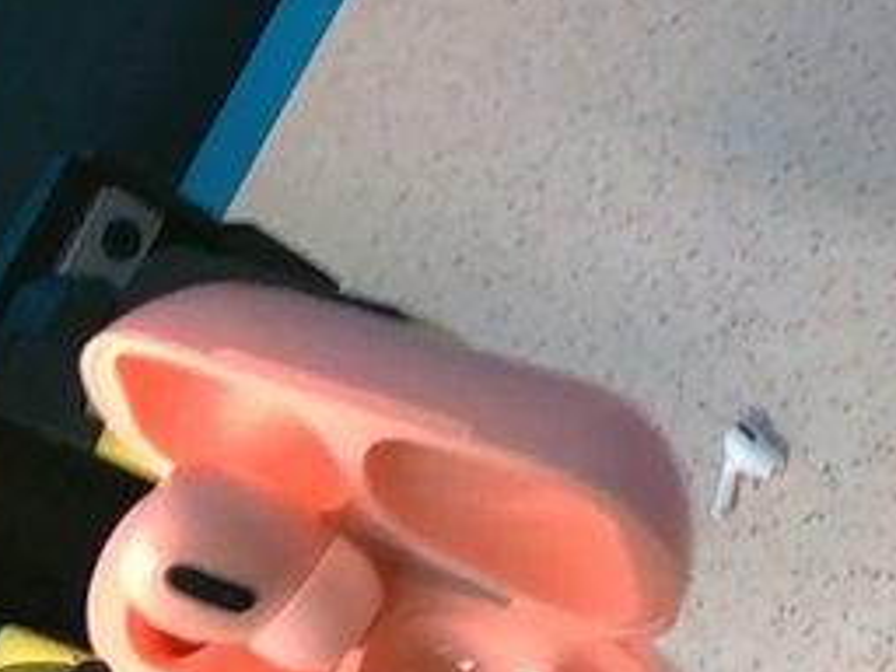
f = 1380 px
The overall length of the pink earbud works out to 0.022 m.
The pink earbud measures 0.013 m across.
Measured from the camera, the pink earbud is 0.117 m away.
